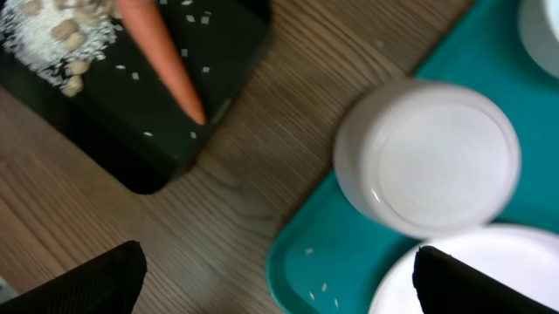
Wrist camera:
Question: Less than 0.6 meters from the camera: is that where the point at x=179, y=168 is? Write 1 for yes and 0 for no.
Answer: 1

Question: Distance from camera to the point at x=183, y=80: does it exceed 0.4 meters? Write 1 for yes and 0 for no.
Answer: 0

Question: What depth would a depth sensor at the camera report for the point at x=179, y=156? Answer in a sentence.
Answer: In this image, the depth of the point at x=179, y=156 is roughly 0.260 meters.

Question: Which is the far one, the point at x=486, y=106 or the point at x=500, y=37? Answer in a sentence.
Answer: Looking at the point at x=486, y=106 and the point at x=500, y=37, the one further back is the point at x=500, y=37.

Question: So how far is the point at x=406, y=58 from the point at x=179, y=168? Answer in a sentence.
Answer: The segment joining the point at x=406, y=58 and the point at x=179, y=168 has a length of 0.215 meters.

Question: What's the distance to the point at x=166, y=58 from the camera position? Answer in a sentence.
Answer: The image puts the point at x=166, y=58 at a depth of 0.235 meters.

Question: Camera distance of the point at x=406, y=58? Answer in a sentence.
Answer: From the look of it, the point at x=406, y=58 is 0.226 meters from the camera.

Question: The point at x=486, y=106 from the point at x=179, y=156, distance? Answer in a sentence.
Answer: The Euclidean distance from the point at x=486, y=106 to the point at x=179, y=156 measures 0.235 meters.

